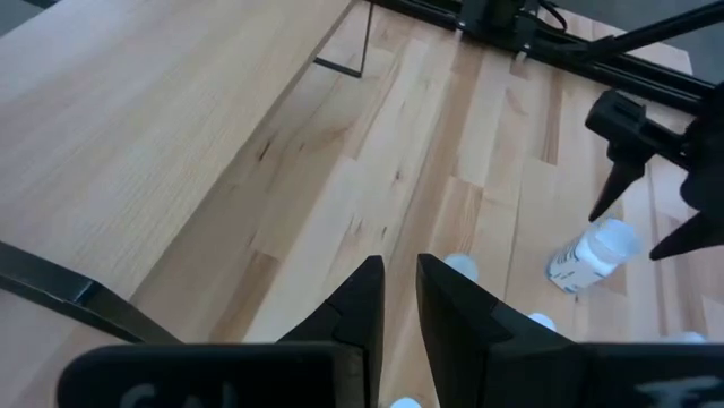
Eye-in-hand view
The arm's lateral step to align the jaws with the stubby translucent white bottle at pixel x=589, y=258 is 0.20 m to the right.
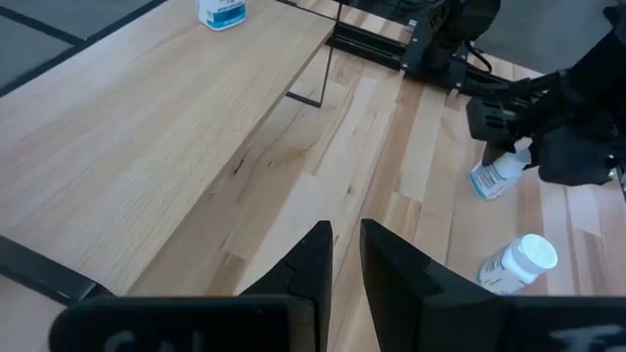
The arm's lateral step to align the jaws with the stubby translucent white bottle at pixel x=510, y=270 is 0.20 m to the right.
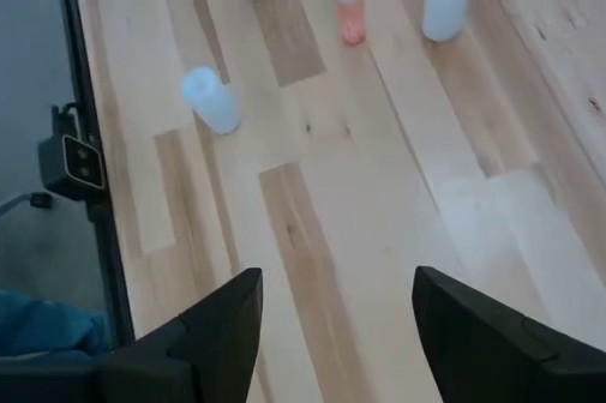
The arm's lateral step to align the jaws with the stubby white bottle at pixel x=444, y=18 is 0.11 m to the right.
